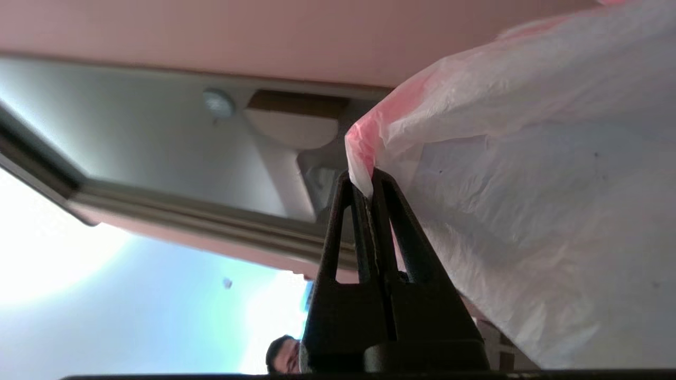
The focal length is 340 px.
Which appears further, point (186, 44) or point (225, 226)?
point (225, 226)

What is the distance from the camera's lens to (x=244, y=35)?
0.46 m

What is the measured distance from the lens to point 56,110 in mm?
808

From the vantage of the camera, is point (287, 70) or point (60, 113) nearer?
point (287, 70)

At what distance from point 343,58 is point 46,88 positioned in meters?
0.73

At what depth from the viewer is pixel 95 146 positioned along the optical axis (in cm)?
91.6

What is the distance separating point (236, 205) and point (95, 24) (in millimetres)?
551

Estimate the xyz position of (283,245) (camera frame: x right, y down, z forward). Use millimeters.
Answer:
(-174, 160, 1007)

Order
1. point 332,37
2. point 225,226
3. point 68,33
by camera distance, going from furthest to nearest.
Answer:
point 225,226
point 68,33
point 332,37

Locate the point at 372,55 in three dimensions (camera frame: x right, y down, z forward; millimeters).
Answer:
(39, -178, 434)

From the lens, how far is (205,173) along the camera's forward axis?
87.1 centimetres

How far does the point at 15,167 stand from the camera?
95.1 centimetres

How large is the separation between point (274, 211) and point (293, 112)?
1.489 feet

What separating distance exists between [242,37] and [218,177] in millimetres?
472

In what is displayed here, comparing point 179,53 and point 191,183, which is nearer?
point 179,53

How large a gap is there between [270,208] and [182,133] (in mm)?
298

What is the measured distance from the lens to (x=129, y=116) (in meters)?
0.74

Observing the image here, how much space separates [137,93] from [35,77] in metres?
0.28

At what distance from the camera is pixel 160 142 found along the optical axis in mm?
805

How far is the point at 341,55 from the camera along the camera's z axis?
1.467 feet

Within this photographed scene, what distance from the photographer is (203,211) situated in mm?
1068

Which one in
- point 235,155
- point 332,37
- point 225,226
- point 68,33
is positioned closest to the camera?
point 332,37

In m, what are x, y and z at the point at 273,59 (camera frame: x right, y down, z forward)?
(-0.100, -0.193, 0.487)
